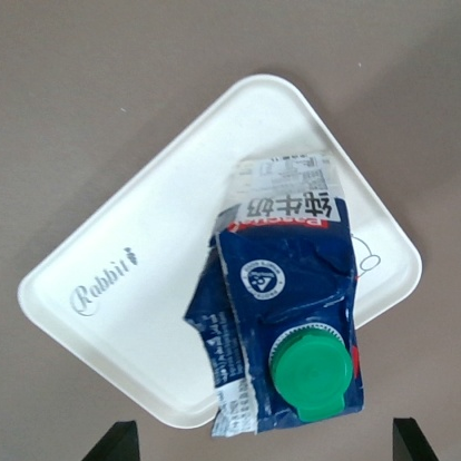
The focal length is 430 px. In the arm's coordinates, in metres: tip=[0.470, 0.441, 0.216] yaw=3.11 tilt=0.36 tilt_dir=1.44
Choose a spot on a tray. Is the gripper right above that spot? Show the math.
Tray: at (136, 313)
Going straight down, the gripper lands at: (266, 417)
Gap right in the picture ≈ -0.138 m
Gap up in the picture ≈ -0.083 m, after correcting for the viewing angle (in raw pixels, the point is above the landing spot)
Picture right, in the arm's axes = (cos(yaw), sin(yaw)) = (cos(3.11), sin(3.11)) = (-1.000, 0.032)
Picture up, in the arm's axes = (-sin(yaw), cos(yaw)) = (-0.032, -1.000)
Move = gap right · picture right + gap up · picture up = -0.138 · (-1.000, 0.032) + (-0.083) · (-0.032, -1.000) = (0.141, 0.079) m
New position = tip + move = (0.470, 0.441) + (0.141, 0.079) = (0.611, 0.520) m
Length of the move = √(0.141² + 0.079²) = 0.162 m
Lined up (within 0.02 m)? 0.162 ≥ 0.02, so no
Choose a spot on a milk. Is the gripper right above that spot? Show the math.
Milk: at (286, 301)
Going straight down, the gripper lands at: (266, 417)
Gap right in the picture ≈ 0.008 m
Gap up in the picture ≈ 0.043 m
Picture right, in the arm's axes = (cos(yaw), sin(yaw)) = (cos(3.11), sin(3.11)) = (-1.000, 0.032)
Picture up, in the arm's axes = (-sin(yaw), cos(yaw)) = (-0.032, -1.000)
Move = gap right · picture right + gap up · picture up = 0.008 · (-1.000, 0.032) + 0.043 · (-0.032, -1.000) = (-0.009, -0.043) m
New position = tip + move = (0.470, 0.441) + (-0.009, -0.043) = (0.461, 0.398) m
Length of the move = √((-0.009)² + (-0.043)²) = 0.044 m
Lined up (within 0.02 m)? 0.044 ≥ 0.02, so no
